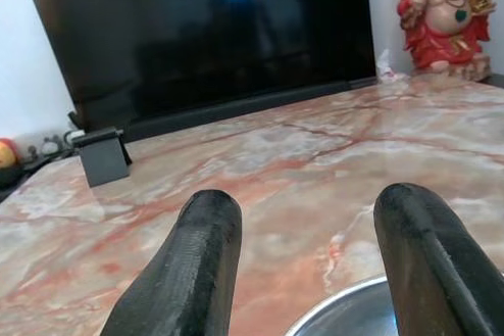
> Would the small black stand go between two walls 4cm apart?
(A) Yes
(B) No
B
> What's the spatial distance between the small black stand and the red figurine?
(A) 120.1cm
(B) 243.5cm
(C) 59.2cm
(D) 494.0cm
A
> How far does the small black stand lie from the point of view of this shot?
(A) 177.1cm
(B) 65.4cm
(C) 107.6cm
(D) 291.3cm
B
